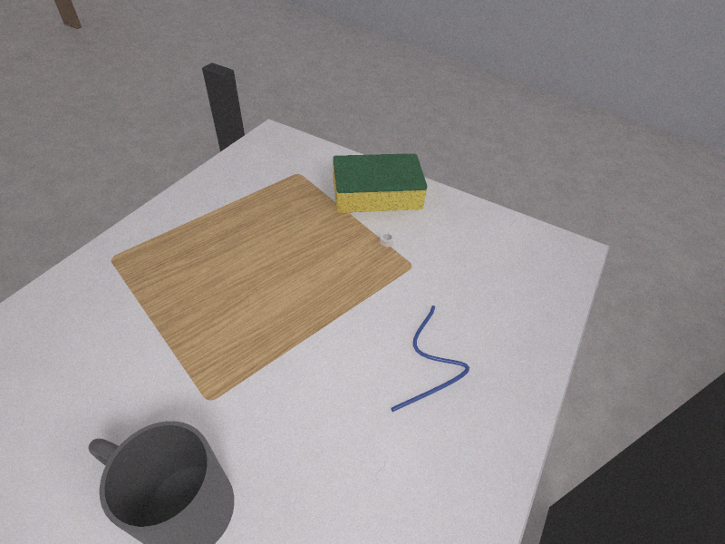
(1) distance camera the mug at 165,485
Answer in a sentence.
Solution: The distance between the camera and the mug at 165,485 comes out to 13.9 in.
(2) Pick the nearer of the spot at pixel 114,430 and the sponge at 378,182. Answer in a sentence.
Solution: Of the spot at pixel 114,430 and the sponge at 378,182, the shallower in depth is the spot at pixel 114,430.
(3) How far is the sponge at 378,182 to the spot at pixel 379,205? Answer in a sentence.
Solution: The spot at pixel 379,205 lies at a distance from the sponge at 378,182 of about 1.2 in.
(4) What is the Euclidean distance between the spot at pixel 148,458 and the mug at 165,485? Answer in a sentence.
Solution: The segment joining the spot at pixel 148,458 and the mug at 165,485 has a length of 1.8 in.
